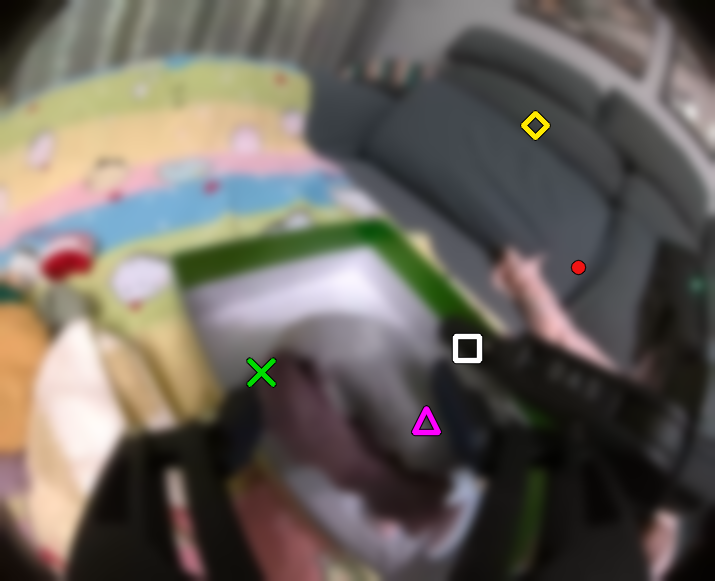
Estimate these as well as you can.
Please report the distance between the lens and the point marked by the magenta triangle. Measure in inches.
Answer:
Around 3.5 inches.
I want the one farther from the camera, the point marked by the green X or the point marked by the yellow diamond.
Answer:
The point marked by the yellow diamond.
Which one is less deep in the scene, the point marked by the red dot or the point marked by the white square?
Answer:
The point marked by the white square.
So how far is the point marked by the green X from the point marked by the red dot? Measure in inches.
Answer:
Around 28.1 inches.
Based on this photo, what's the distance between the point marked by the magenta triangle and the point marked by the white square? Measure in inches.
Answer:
Around 2.3 inches.
